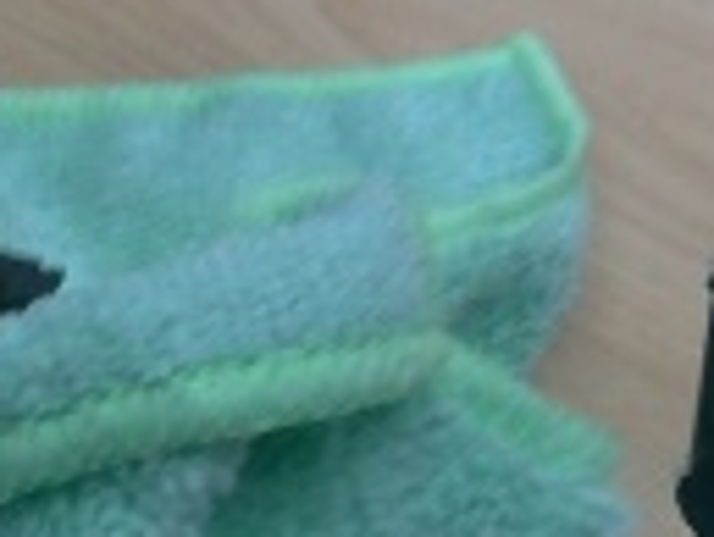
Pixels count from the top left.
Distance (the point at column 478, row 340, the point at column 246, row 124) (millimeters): 54
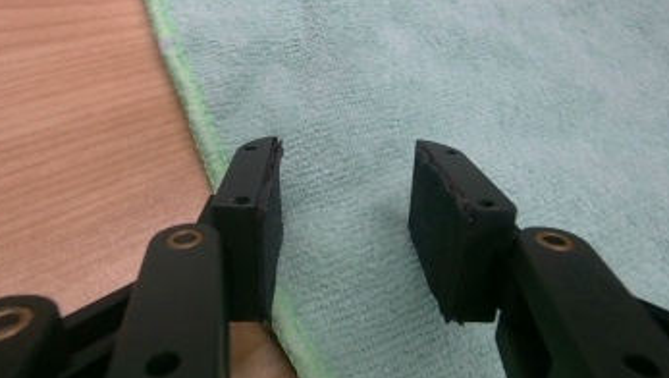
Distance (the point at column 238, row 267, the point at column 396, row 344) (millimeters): 41
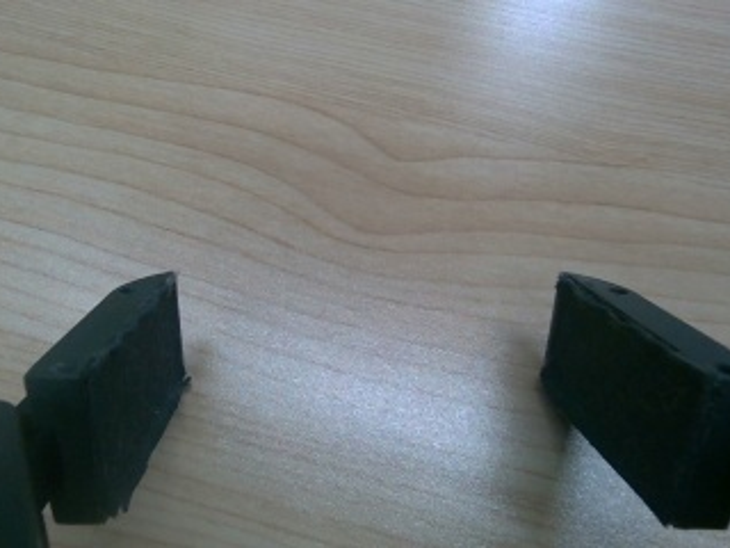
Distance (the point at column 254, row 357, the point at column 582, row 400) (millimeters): 62
